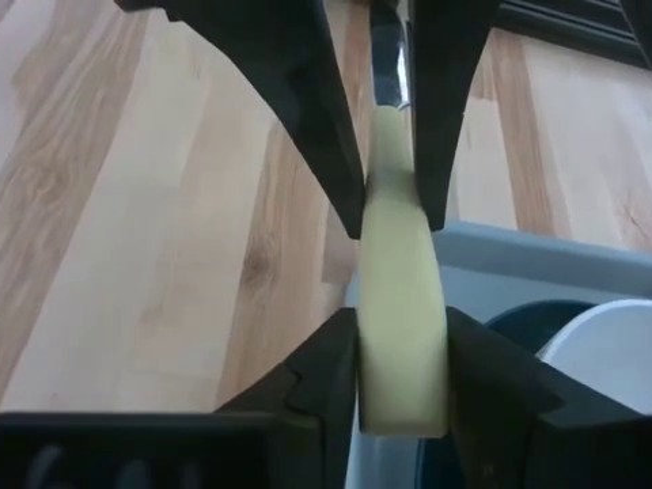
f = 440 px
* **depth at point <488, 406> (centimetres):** 7.1
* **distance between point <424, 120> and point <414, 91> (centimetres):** 0.7
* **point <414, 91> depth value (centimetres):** 9.5
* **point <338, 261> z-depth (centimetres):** 25.0
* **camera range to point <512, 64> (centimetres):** 37.7
